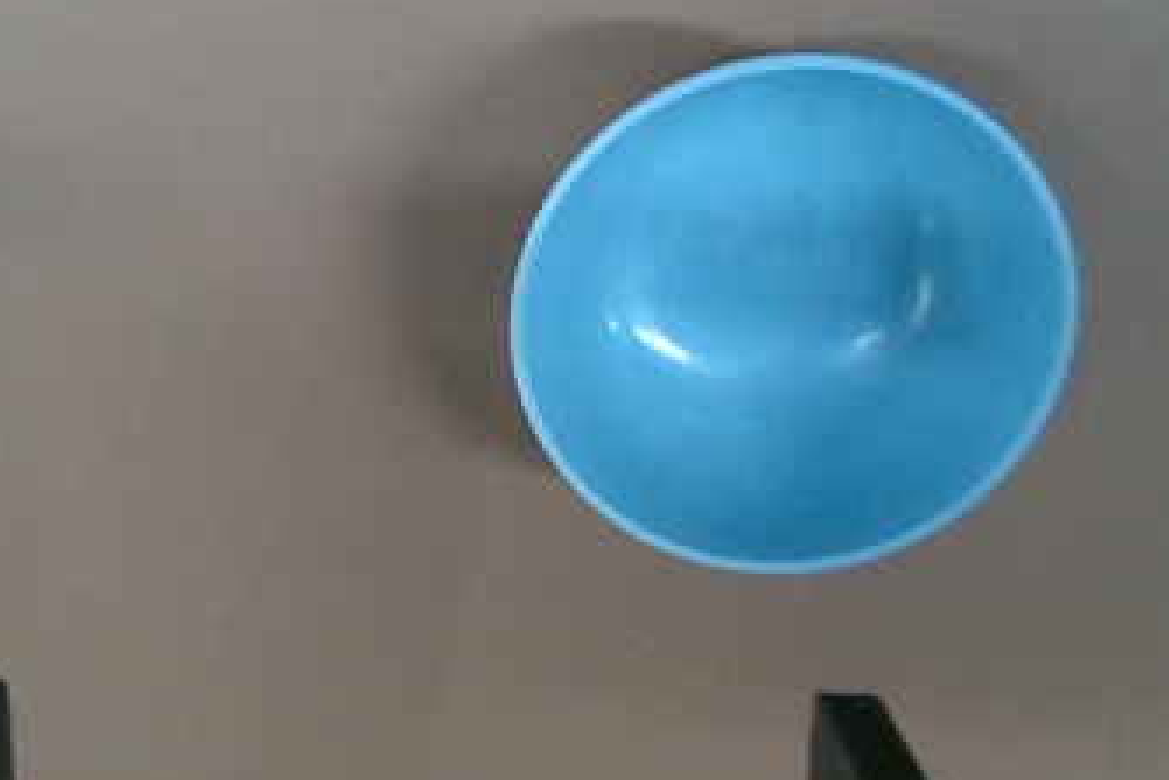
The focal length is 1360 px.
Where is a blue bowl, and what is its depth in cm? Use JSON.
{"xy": [792, 306], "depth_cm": 37.1}
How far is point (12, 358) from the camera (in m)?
0.388
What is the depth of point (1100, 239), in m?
0.379
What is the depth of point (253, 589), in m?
0.416
